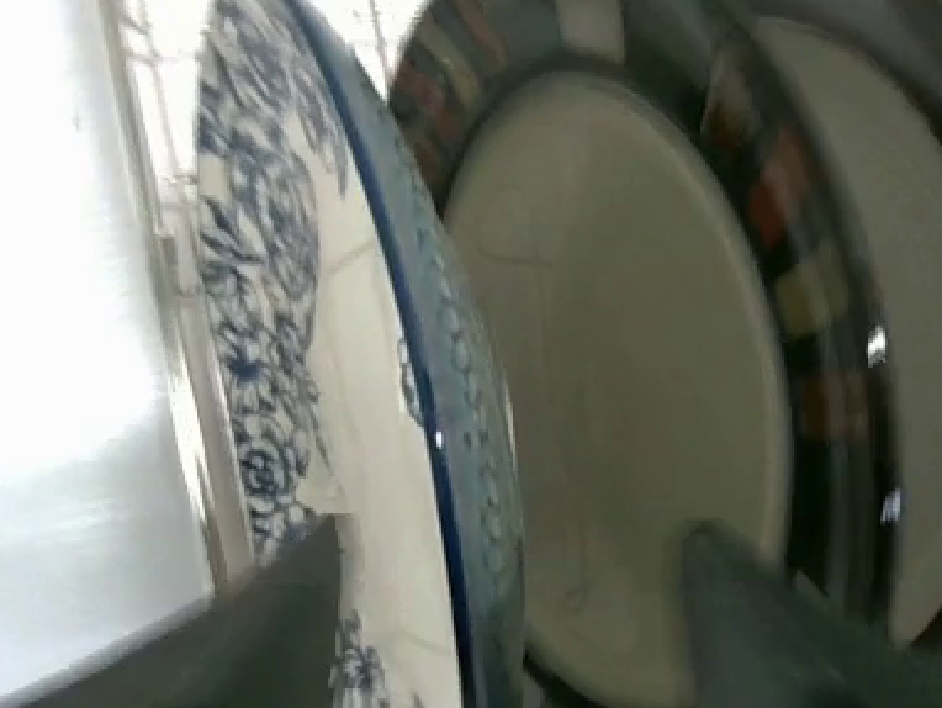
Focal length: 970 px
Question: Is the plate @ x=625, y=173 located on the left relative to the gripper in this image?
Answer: no

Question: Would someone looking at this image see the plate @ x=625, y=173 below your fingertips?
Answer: no

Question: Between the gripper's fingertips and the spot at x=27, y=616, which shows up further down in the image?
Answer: the spot at x=27, y=616

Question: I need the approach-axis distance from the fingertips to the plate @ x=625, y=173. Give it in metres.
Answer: approximately 0.10 metres

